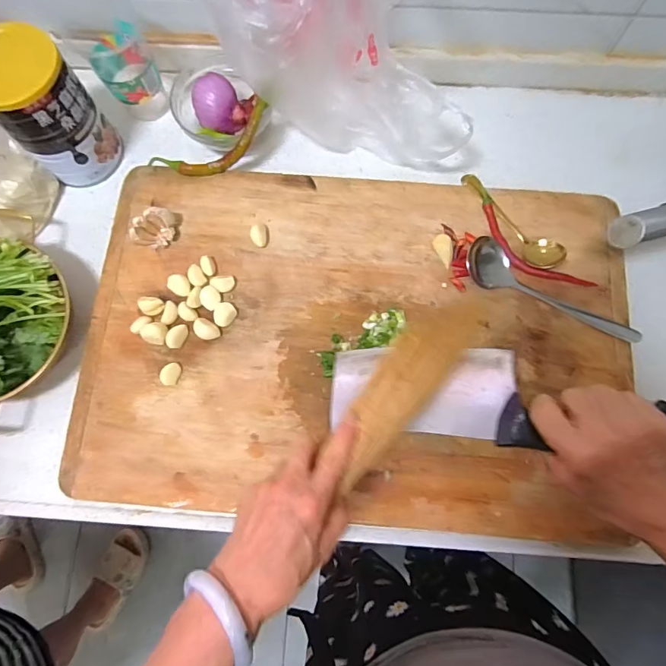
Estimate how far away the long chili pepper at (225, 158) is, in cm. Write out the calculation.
Opposite edges: (152, 166), (262, 100)
Real size ≈ 15.4 cm
Apparent size = √((262 − 152)² + (166 − 100)²) = 128 px
Focal length ≈ 430 px
Distance = focal length × real size ÷ apparent size = 430 × 15.4 ÷ 128 = 51.7 cm
